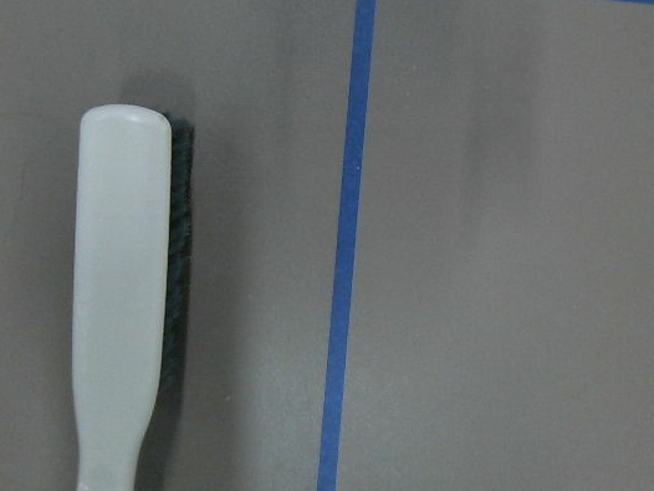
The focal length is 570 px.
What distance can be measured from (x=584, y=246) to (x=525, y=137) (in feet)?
0.222

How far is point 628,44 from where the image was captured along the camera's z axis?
292mm

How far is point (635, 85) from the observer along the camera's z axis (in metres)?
0.295

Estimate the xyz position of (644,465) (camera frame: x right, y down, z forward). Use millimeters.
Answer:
(178, 124, 319)

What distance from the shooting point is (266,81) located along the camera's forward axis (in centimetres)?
29.5

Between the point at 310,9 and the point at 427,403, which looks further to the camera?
the point at 427,403

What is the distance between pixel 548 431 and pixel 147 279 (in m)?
0.228

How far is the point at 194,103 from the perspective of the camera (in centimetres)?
29.6

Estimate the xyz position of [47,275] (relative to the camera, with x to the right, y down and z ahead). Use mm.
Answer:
(-145, 15, 307)

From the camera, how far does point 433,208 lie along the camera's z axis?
302mm

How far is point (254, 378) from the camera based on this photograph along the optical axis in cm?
31.3

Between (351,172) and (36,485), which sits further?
(36,485)

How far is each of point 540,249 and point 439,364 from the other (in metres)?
0.083

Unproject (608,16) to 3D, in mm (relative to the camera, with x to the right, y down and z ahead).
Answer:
(148, -120, 291)

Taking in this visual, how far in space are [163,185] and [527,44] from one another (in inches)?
7.75

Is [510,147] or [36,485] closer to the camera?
[510,147]

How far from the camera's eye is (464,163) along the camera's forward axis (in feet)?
0.983

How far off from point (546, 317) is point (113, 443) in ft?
0.731

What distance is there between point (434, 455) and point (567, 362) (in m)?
0.089

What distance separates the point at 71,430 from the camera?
317 millimetres

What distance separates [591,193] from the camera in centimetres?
30.1
